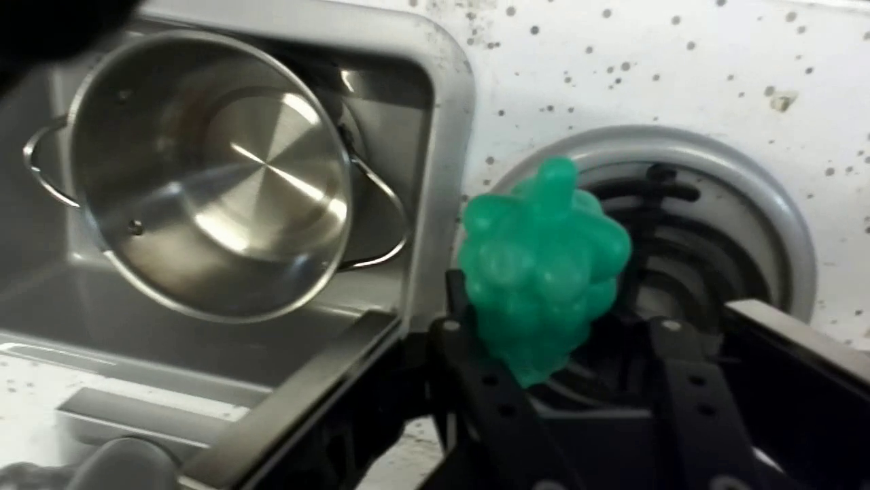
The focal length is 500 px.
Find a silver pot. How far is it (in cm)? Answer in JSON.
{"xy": [215, 164], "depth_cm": 27.6}
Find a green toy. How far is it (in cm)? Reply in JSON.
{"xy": [545, 250], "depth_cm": 12.6}
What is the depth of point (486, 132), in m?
0.188
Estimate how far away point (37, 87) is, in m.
0.266
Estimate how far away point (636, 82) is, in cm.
17.5
